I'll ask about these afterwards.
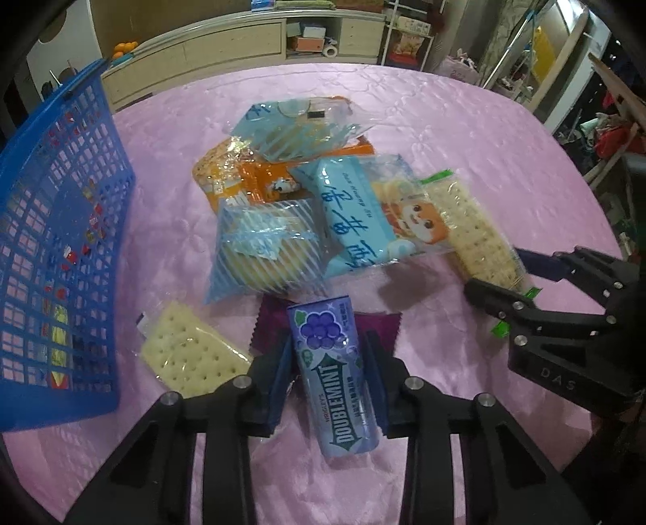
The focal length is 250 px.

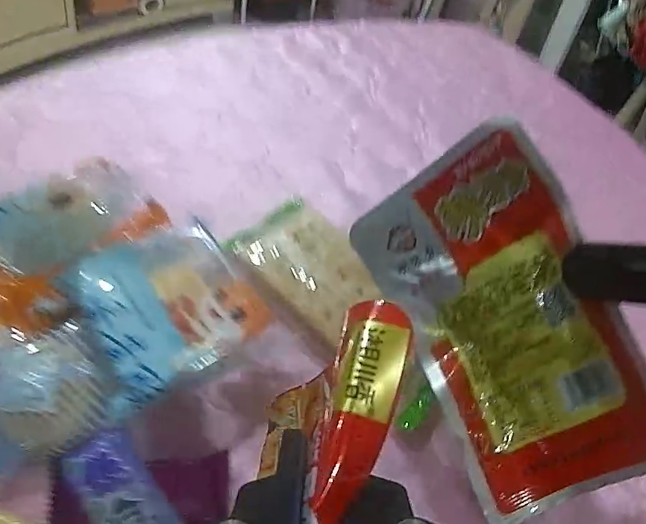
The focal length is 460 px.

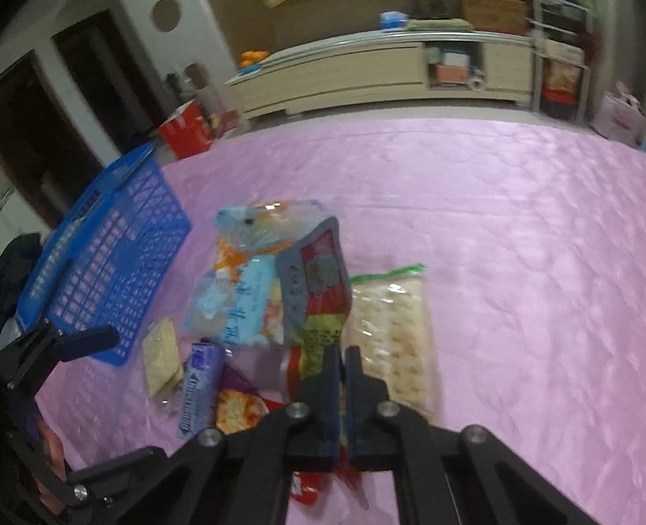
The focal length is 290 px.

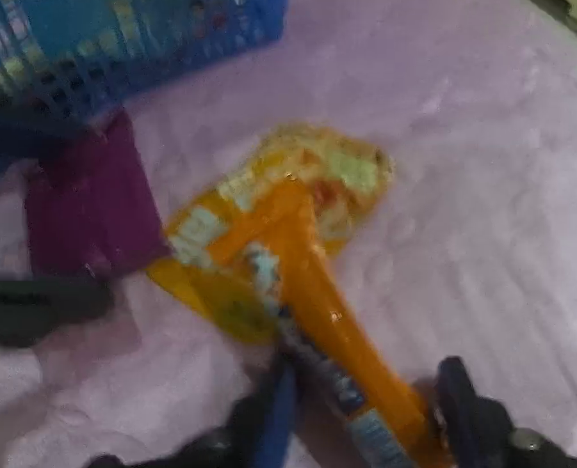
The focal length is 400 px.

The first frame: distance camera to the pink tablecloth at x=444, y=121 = 23.5 centimeters
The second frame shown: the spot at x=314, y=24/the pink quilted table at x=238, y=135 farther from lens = the spot at x=314, y=24
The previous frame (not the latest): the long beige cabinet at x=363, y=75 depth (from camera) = 123.6 centimeters
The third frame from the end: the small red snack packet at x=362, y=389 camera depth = 9.2 centimeters
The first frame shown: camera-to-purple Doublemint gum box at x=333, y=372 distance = 9.5 centimeters
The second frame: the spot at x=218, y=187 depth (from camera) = 25.8 centimeters
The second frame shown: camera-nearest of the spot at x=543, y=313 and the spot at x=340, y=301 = the spot at x=543, y=313
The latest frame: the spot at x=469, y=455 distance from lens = 7.1 centimeters
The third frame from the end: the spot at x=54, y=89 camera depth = 32.1 centimeters
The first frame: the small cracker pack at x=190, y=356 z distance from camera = 10.4 centimeters
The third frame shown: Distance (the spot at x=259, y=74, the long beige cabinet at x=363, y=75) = 57.8 centimeters
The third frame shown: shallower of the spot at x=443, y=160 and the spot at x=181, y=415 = the spot at x=181, y=415
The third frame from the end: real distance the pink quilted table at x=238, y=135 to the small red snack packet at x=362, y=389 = 24.1 centimeters
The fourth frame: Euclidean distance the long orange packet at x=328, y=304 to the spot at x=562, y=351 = 9.4 centimeters
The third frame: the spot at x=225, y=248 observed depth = 29.1 centimeters
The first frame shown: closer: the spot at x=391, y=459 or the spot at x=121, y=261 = the spot at x=391, y=459
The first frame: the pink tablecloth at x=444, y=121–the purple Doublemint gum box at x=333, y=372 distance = 29.7 centimeters
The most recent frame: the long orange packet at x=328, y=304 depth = 11.1 centimeters
